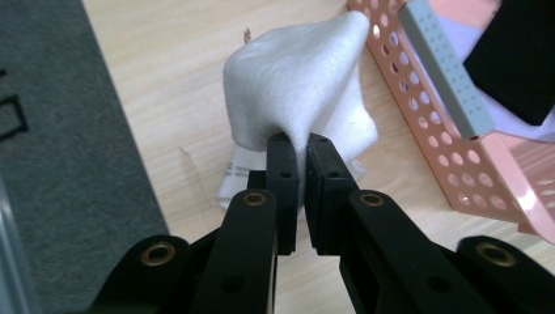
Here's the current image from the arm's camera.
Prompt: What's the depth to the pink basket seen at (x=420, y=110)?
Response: 0.198 metres

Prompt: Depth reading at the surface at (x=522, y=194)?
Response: 0.138 metres

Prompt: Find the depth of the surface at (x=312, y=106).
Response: 0.102 metres

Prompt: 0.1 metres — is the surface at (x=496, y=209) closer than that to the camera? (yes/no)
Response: no

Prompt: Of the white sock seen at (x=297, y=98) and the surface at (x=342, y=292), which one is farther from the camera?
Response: the surface at (x=342, y=292)

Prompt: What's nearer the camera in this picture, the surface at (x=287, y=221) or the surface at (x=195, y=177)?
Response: the surface at (x=287, y=221)

